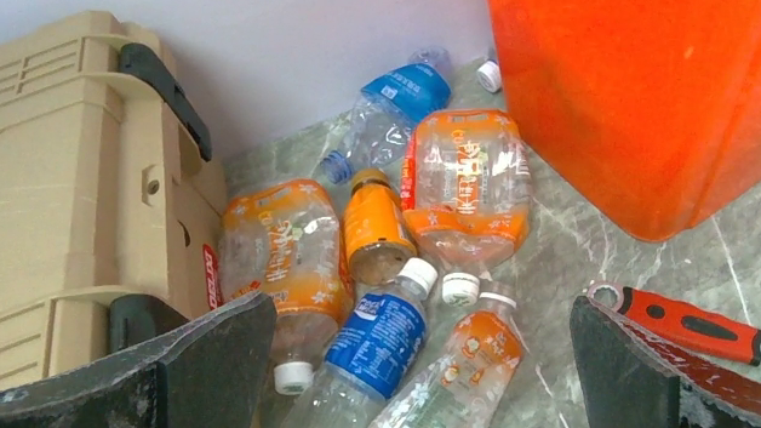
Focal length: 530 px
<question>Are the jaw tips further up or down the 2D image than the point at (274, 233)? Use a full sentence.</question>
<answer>The jaw tips are further down in the 2D image.</answer>
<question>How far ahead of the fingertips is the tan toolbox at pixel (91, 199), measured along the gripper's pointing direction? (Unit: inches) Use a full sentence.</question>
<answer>Depth-wise, along the approach, the tan toolbox at pixel (91, 199) lies in front of the fingers by 5.6 inches.</answer>
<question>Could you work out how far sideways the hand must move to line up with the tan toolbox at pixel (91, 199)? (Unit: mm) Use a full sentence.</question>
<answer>The arm's lateral step to align the jaws with the tan toolbox at pixel (91, 199) is 214 millimetres left.</answer>
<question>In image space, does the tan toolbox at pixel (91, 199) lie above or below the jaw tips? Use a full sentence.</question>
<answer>In the picture, the tan toolbox at pixel (91, 199) is above the jaw tips.</answer>
